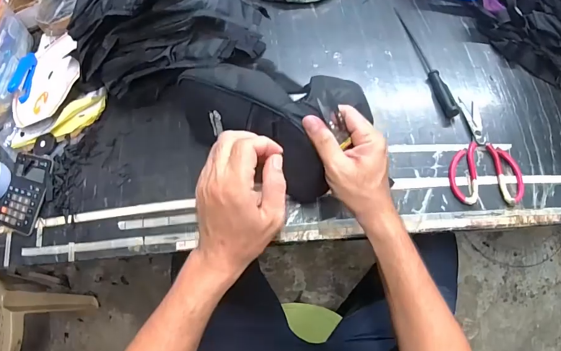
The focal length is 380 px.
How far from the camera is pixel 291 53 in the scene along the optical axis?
26.32 inches

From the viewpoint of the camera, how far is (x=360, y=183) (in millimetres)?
397

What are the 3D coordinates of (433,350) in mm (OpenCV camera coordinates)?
(175, 184, 367)

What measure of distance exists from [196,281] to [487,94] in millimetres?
584

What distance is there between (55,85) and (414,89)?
65.8 cm

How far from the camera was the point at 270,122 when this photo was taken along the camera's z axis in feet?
1.448

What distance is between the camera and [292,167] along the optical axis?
0.550m

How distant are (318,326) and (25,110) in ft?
2.394

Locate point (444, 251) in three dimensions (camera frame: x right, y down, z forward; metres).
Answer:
(0.298, 0.124, 0.633)

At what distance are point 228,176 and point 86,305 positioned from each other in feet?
4.070

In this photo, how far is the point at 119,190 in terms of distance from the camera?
590 millimetres

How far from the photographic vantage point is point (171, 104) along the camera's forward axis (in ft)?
2.099

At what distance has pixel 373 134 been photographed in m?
0.398

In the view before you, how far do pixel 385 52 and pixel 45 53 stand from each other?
71.5 centimetres

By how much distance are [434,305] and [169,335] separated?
11.49 inches

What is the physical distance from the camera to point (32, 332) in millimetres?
1294

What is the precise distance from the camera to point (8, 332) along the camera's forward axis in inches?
33.16

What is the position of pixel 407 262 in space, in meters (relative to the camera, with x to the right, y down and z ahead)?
(0.141, 0.090, 0.394)
